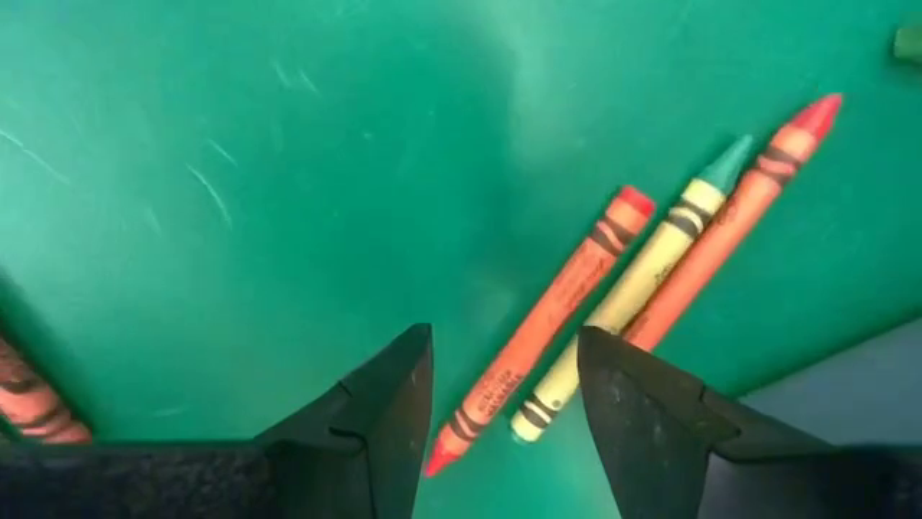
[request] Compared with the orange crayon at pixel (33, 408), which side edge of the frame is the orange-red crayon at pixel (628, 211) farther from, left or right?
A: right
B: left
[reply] B
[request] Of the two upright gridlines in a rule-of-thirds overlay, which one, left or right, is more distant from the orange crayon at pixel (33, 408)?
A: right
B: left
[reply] A
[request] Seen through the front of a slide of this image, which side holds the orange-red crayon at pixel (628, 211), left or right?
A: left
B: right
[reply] B
